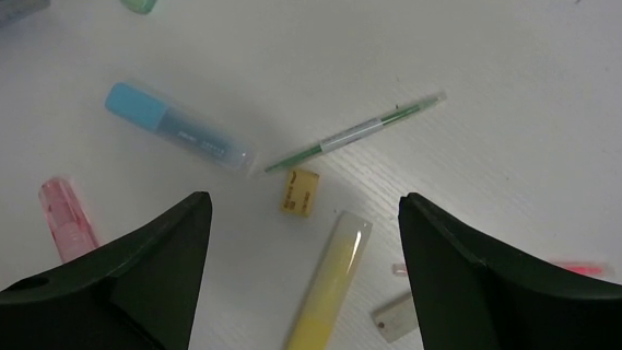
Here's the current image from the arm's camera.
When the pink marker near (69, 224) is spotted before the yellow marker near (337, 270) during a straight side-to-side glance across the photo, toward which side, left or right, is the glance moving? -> Right
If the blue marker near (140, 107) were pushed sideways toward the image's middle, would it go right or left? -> Right
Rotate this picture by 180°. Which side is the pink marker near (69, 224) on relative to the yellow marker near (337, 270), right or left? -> Right
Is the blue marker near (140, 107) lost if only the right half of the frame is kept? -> Yes
